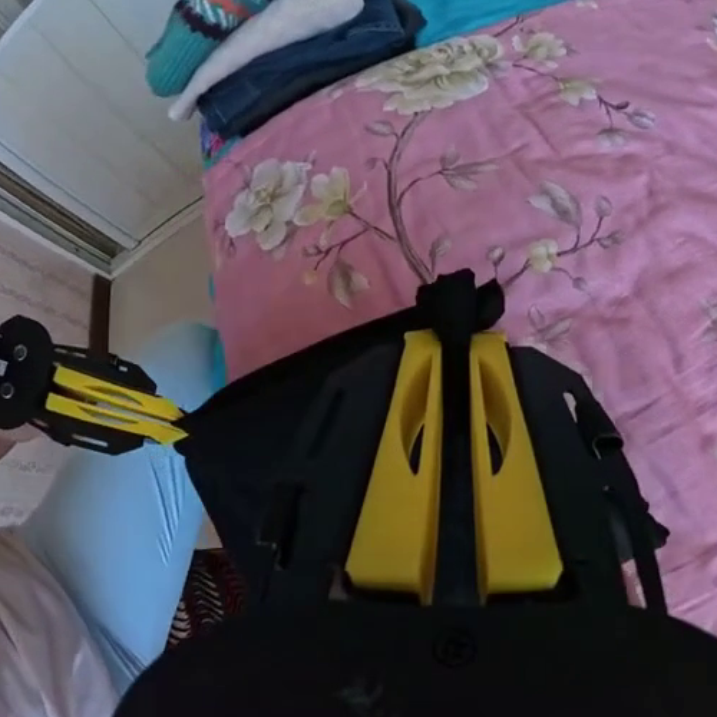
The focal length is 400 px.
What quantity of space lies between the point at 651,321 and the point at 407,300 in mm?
195

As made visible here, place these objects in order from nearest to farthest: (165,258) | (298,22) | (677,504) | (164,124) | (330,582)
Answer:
(330,582) → (677,504) → (298,22) → (164,124) → (165,258)

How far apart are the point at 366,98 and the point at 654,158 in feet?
1.038

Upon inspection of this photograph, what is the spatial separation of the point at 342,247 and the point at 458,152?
142mm

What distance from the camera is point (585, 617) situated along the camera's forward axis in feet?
0.141

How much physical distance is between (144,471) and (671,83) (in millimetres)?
689

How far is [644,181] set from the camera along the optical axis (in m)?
0.260

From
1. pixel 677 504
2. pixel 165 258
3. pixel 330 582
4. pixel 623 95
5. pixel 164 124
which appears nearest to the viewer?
pixel 330 582

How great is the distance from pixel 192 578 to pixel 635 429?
0.553 meters

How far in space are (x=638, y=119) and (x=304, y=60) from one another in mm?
387

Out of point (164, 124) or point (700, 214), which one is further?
point (164, 124)

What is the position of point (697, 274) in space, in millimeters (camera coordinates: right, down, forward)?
(262, -64, 233)

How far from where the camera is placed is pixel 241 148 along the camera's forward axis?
18.61 inches

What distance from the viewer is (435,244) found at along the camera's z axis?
1.054ft

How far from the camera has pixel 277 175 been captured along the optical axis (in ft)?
1.375

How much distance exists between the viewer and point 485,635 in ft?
0.149

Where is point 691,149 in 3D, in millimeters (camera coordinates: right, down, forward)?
(292, -191, 244)

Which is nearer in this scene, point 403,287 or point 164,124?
point 403,287

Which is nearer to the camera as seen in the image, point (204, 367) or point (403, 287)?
point (403, 287)

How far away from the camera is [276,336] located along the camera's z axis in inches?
14.78

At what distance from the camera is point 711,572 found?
190 mm

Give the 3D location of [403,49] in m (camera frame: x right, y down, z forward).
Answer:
(0.037, -0.397, 0.426)

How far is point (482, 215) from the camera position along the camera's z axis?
0.311 metres
